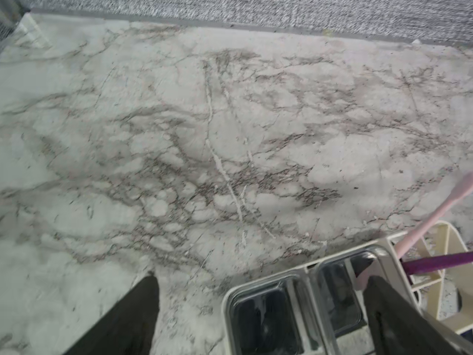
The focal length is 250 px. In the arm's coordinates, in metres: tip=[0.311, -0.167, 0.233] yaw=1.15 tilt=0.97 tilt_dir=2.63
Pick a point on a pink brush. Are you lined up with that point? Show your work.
Pink brush: at (439, 213)
Spot straight below the gripper: (232, 290)
Gap right in the image ≈ 0.158 m
Gap up in the image ≈ 0.050 m
Image right, in the arm's axes = (cos(yaw), sin(yaw)) = (cos(1.15), sin(1.15)) = (0.408, 0.913)
Image up, in the arm's axes = (-sin(yaw), cos(yaw)) = (-0.913, 0.408)
Move = gap right × image right + gap up × image up = 0.158 × (0.408, 0.913) + 0.050 × (-0.913, 0.408) = (0.019, 0.165) m
New position = tip + move = (0.311, -0.167) + (0.019, 0.165) = (0.330, -0.002) m
Length of the move = √(0.019² + 0.165²) = 0.166 m
Lined up (within 0.02 m)? 0.166 ≥ 0.02, so no
